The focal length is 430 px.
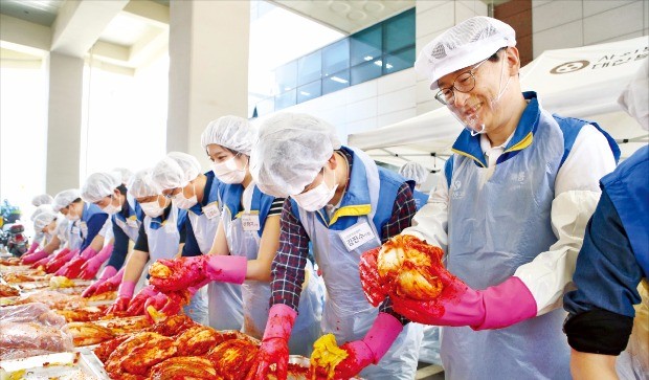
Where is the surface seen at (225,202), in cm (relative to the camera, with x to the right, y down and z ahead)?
(-59, 7, 257)

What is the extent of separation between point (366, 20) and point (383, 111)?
2.02 m

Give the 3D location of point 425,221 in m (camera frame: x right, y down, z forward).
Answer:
(0.36, 0.11, 1.54)

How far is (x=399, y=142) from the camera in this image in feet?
14.3

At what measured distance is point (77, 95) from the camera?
360 inches

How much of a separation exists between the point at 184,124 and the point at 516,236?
3.75 meters

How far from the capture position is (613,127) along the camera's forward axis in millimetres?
4266

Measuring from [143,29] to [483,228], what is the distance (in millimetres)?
10090

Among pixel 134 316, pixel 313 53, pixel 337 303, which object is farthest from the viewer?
pixel 313 53

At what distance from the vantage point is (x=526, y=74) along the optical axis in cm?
420

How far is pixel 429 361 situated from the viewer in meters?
3.72

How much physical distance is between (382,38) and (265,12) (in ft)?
9.26

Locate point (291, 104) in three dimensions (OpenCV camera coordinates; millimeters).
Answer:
(-903, -2351, 11836)

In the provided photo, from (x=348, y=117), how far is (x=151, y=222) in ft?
23.2

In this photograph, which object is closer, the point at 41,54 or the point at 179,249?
the point at 179,249

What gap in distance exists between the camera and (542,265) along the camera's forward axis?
1.08 metres

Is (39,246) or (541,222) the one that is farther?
(39,246)

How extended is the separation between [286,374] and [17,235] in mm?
8324

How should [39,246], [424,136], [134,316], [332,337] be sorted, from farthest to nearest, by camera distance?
[39,246] → [424,136] → [134,316] → [332,337]

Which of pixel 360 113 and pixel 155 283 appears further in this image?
pixel 360 113

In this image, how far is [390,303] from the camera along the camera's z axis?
62.5 inches

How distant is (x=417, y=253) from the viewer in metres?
1.13

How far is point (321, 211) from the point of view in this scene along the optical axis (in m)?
1.79
